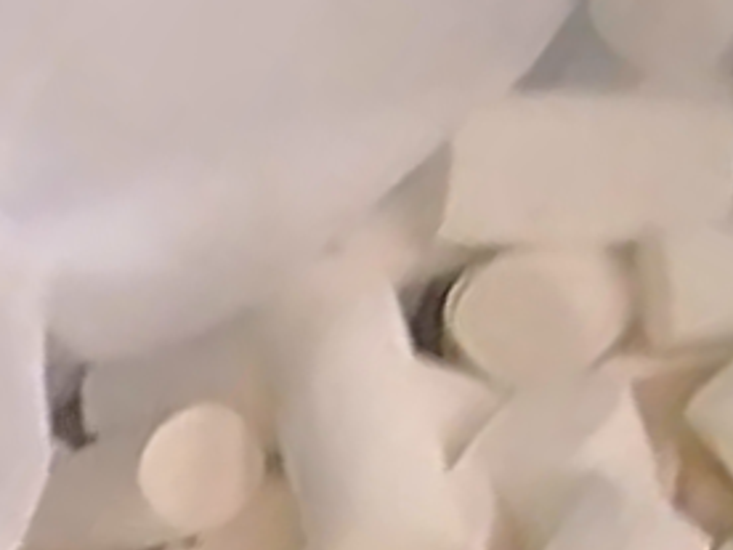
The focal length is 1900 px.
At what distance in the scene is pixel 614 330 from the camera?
2.516 ft

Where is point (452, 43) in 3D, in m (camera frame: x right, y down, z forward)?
(0.033, -0.088, 0.730)

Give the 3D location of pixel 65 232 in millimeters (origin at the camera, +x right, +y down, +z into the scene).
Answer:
(-94, -13, 590)

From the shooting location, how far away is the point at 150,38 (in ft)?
2.153

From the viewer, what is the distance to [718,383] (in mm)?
732

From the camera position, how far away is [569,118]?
2.435 ft

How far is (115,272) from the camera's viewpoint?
0.593 metres

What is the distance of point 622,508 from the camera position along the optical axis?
25.30 inches

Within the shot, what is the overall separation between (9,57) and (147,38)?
0.165ft

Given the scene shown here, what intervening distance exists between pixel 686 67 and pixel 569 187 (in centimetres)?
8.9

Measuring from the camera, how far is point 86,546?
2.343 feet

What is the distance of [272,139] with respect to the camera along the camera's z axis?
65.8 centimetres

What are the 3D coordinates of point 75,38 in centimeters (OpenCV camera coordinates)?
(-10.0, -8.2, 64.7)

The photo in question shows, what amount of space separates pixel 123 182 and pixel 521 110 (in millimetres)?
183

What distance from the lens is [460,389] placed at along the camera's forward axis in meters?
0.731

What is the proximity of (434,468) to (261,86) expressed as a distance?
148mm

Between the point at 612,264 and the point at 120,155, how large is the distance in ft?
0.767

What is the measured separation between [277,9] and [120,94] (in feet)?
0.241
